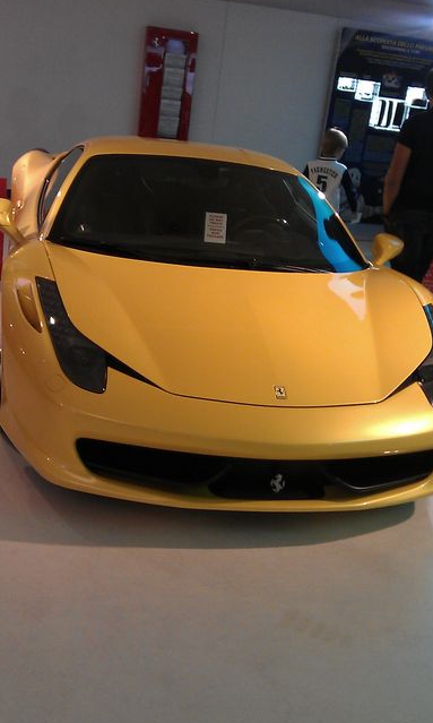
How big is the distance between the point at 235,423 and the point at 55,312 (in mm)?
702

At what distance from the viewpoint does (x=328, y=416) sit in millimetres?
2432

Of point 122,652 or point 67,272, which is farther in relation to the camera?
point 67,272

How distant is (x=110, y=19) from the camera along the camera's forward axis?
8034mm

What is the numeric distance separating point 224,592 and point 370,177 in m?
7.55

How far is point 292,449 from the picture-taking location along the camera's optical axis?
2360mm

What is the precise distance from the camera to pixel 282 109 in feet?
28.8

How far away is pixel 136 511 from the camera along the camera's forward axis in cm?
261

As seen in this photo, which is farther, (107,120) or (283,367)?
(107,120)

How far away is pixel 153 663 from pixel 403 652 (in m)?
0.65

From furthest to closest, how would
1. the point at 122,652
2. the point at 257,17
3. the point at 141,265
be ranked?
the point at 257,17
the point at 141,265
the point at 122,652

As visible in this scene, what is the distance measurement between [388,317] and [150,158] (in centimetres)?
128

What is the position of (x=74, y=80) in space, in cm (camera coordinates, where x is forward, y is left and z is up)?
(819, 143, 282)

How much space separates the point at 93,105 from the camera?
8.32 metres

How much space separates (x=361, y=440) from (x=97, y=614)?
35.0 inches

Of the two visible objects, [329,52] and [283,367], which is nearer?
[283,367]

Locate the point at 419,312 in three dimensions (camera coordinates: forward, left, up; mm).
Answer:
(3001, -752, 180)

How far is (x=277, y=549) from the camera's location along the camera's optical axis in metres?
2.51

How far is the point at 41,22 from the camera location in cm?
790

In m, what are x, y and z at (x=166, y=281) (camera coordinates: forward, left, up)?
(2.89, 0.18, 0.28)

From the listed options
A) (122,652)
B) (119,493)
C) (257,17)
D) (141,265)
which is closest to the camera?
(122,652)

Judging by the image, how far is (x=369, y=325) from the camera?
2846 mm

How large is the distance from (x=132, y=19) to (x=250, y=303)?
6221 mm
